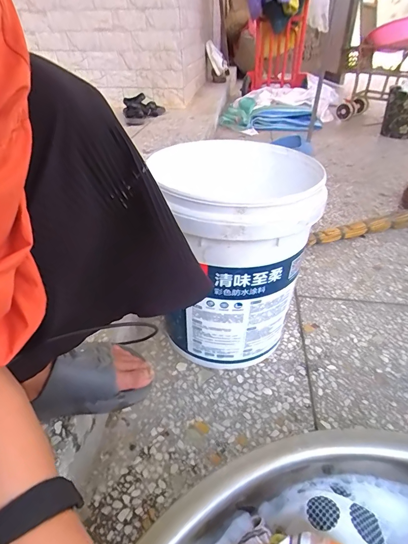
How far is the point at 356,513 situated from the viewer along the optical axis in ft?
1.225

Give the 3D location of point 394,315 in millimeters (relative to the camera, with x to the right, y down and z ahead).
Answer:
(449, 101, 815)

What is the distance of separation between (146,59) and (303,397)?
173.8 cm

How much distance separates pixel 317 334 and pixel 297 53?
1678mm

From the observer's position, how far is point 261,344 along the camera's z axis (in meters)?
0.661

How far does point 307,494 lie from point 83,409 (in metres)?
0.302

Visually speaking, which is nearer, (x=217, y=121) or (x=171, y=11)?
(x=171, y=11)

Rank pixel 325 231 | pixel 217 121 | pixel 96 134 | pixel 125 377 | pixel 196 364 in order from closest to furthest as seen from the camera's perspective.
pixel 96 134 → pixel 125 377 → pixel 196 364 → pixel 325 231 → pixel 217 121

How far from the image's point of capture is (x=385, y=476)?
0.413 meters

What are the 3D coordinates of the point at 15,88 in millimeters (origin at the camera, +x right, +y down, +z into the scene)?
(-99, -97, 183)

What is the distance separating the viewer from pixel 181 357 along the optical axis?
27.65 inches

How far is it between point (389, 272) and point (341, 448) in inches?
26.58

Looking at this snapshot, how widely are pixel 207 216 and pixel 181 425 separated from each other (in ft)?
1.175

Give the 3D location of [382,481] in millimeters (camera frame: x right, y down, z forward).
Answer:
(212, 249, 412)

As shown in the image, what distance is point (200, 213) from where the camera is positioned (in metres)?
0.468

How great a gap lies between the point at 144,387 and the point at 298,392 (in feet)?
0.978

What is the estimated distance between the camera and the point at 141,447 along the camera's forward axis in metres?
0.556

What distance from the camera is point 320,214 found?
0.501 meters

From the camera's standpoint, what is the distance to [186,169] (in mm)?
731

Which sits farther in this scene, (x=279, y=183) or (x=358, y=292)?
(x=358, y=292)

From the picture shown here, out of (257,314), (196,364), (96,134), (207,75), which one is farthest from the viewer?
(207,75)

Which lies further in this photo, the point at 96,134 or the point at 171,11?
the point at 171,11

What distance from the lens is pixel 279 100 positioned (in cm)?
183.9
